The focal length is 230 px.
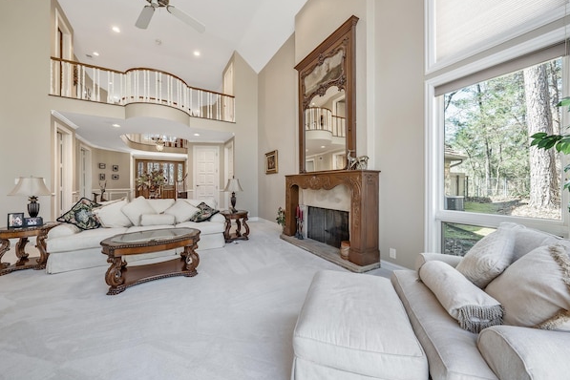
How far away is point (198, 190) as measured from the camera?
7844 millimetres

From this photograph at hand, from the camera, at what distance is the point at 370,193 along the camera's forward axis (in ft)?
9.64

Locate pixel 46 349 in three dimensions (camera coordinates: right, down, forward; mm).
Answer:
(-1576, 1058, 1529)

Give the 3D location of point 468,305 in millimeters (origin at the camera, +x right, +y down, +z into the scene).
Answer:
(850, 531, 1025)

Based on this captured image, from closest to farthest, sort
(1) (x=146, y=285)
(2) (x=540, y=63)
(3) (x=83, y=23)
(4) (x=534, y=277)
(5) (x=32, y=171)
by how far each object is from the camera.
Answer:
(4) (x=534, y=277) → (2) (x=540, y=63) → (1) (x=146, y=285) → (5) (x=32, y=171) → (3) (x=83, y=23)

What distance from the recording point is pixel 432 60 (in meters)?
2.44

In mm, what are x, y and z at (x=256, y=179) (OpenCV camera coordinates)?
(-830, -299, 6720)

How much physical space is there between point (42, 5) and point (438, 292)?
7.44 meters

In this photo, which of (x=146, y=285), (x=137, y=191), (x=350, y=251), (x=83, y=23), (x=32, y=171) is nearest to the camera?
(x=146, y=285)

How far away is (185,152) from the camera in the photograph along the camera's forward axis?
11.1m

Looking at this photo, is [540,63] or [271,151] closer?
[540,63]

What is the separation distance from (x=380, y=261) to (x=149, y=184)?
1051 centimetres

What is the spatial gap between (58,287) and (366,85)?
14.2ft

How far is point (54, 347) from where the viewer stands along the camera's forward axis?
1556 mm

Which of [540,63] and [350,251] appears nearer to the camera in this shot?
[540,63]

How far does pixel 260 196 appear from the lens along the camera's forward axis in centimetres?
661

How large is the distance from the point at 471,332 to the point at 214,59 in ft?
26.9

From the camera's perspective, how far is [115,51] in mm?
6584

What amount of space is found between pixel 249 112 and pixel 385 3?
441cm

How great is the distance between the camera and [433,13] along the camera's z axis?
2429 mm

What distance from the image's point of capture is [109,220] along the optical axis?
137 inches

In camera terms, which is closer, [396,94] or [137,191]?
[396,94]

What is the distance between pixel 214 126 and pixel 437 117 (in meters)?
5.29
